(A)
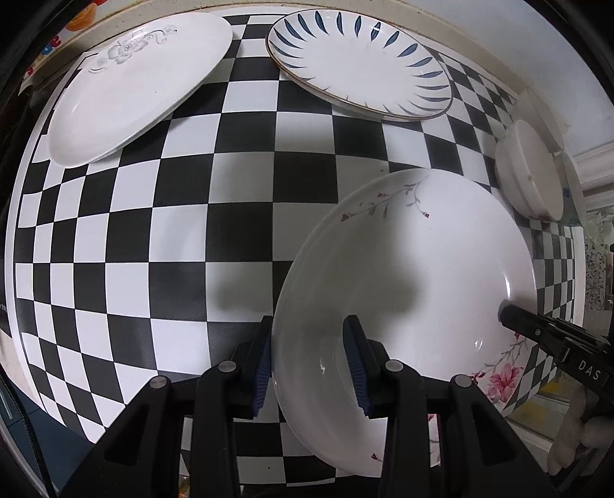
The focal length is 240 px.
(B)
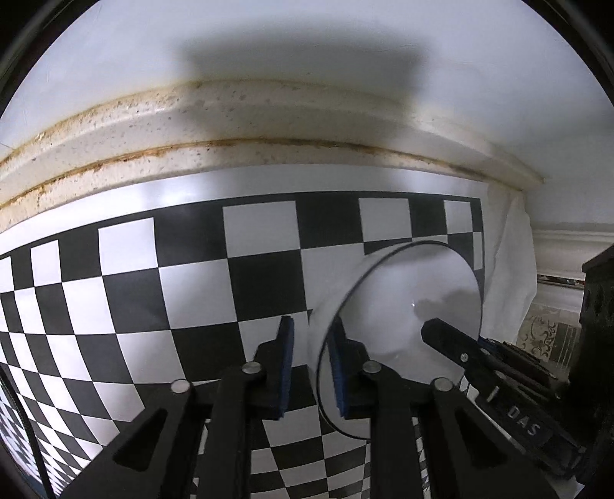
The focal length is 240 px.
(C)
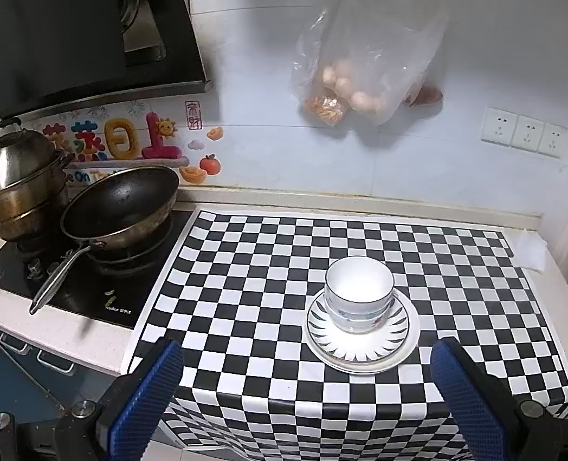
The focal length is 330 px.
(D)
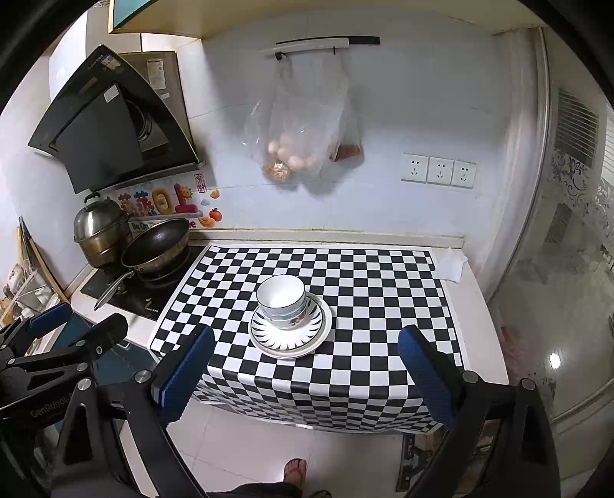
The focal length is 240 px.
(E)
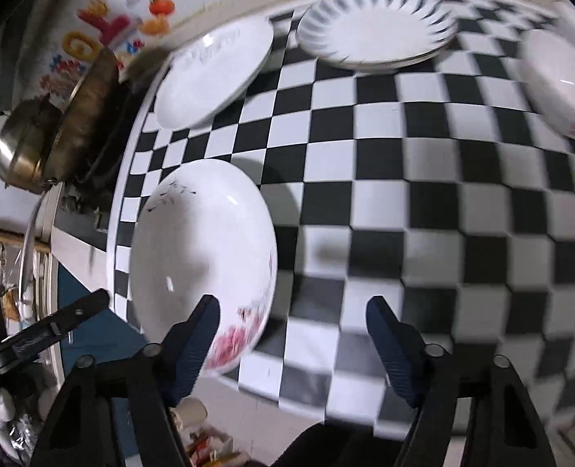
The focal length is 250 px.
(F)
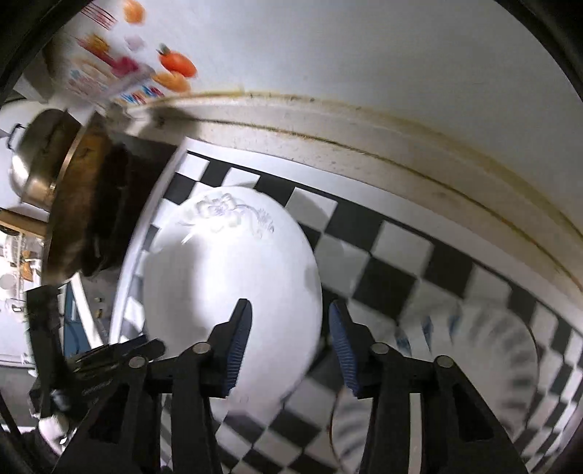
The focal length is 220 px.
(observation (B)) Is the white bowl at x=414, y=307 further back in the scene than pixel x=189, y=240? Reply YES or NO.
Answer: YES
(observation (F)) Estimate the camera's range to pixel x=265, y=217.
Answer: The distance from the camera to pixel x=265, y=217 is 189 mm.
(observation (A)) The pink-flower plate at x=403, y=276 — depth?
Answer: The picture puts the pink-flower plate at x=403, y=276 at a depth of 137 mm.
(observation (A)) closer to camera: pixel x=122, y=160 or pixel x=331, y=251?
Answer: Of the two, pixel x=122, y=160 and pixel x=331, y=251, the one nearest the camera is pixel x=331, y=251.
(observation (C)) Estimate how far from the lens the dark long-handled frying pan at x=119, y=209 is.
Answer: The dark long-handled frying pan at x=119, y=209 sits 817 mm from the camera.
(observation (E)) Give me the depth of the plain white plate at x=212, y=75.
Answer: Relative to the camera, the plain white plate at x=212, y=75 sits at a depth of 321 mm.
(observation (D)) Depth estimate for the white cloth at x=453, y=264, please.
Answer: The white cloth at x=453, y=264 is at a depth of 685 mm.
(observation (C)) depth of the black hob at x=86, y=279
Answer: From the lens, the black hob at x=86, y=279 is about 698 mm away.
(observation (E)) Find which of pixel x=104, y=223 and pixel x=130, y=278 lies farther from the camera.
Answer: Of pixel x=104, y=223 and pixel x=130, y=278, the one farther from the camera is pixel x=104, y=223.
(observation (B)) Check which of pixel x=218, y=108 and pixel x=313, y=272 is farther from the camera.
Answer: Out of pixel x=218, y=108 and pixel x=313, y=272, the one further from the camera is pixel x=313, y=272.
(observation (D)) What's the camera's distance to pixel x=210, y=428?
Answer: Measured from the camera, pixel x=210, y=428 is 985 mm away.
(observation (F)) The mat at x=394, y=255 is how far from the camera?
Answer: The mat at x=394, y=255 lies at roughly 166 mm from the camera.
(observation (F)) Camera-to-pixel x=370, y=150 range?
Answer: In camera coordinates, pixel x=370, y=150 has a depth of 175 mm.
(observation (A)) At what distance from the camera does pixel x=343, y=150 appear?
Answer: Along the camera's viewing axis, pixel x=343, y=150 is 161 mm out.
